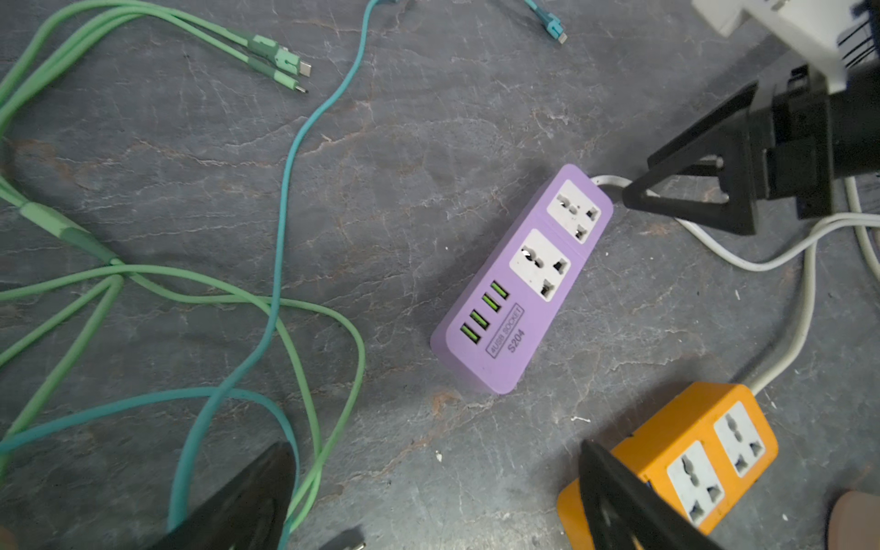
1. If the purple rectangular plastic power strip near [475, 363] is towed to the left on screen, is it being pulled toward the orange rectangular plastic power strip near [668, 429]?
No.
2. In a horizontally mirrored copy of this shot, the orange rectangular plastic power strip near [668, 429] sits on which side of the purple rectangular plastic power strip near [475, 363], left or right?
Left.
